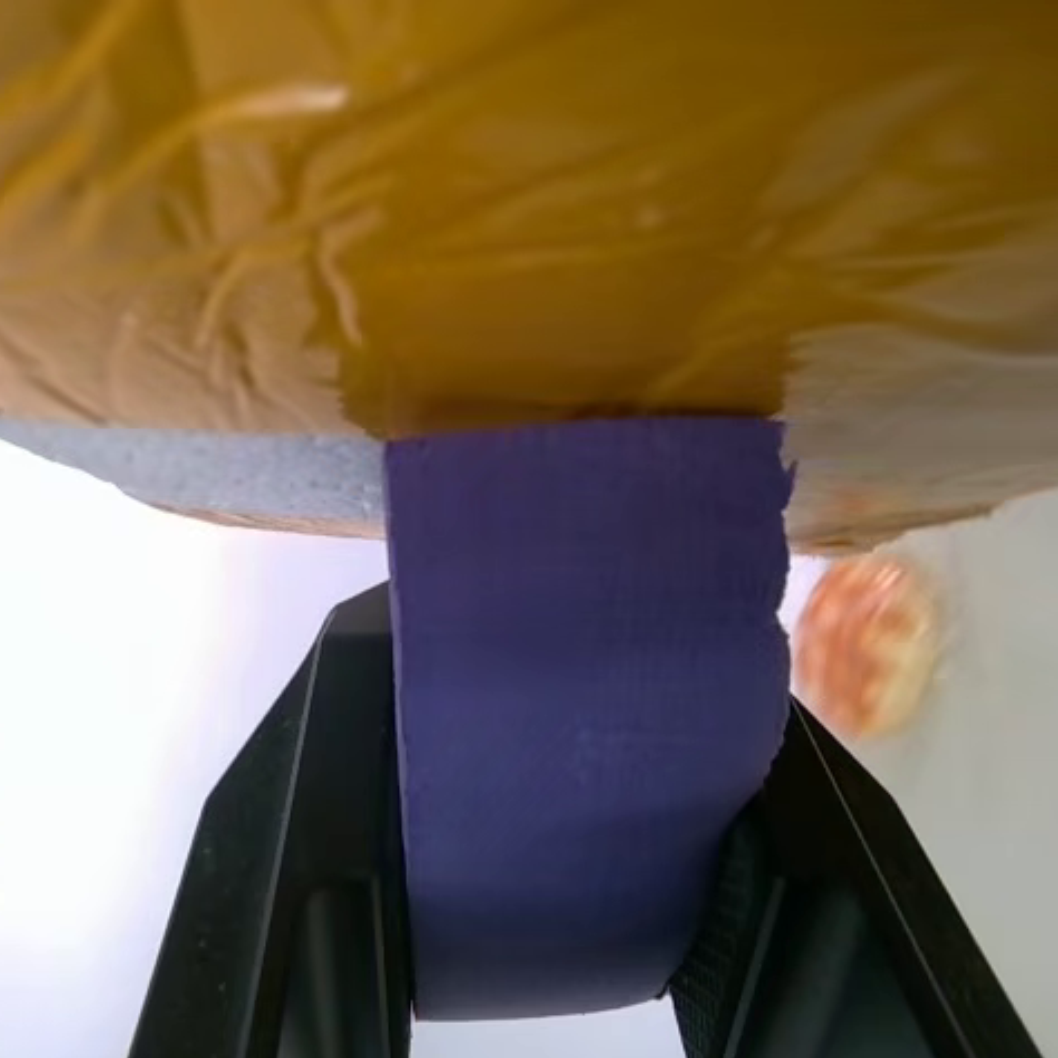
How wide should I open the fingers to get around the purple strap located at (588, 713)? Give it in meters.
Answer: About 0.03m
